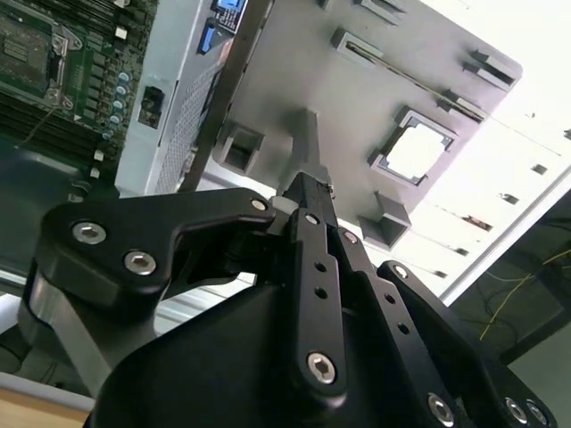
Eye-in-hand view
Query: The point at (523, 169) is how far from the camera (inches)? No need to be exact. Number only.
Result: 14
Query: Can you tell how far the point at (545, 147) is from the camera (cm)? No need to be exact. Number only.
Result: 35
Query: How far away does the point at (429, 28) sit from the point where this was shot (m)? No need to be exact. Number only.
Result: 0.29
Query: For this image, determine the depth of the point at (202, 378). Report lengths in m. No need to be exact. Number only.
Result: 0.06
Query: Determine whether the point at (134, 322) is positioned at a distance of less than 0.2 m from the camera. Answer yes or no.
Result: Yes.
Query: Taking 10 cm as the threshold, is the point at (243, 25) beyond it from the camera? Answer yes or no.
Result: Yes.
